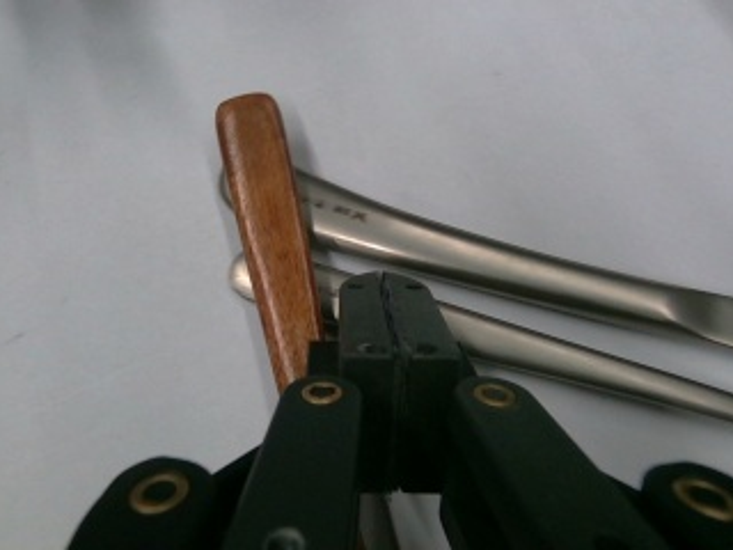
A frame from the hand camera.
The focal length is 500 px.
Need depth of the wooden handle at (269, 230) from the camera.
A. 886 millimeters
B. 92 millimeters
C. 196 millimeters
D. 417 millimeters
B. 92 millimeters
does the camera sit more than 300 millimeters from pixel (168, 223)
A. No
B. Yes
A. No
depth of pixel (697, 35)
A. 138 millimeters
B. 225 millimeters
A. 138 millimeters
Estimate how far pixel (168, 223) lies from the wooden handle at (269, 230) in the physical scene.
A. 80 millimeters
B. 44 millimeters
B. 44 millimeters
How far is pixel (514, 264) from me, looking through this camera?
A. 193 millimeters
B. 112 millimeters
B. 112 millimeters
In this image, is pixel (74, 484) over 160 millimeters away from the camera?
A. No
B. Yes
A. No
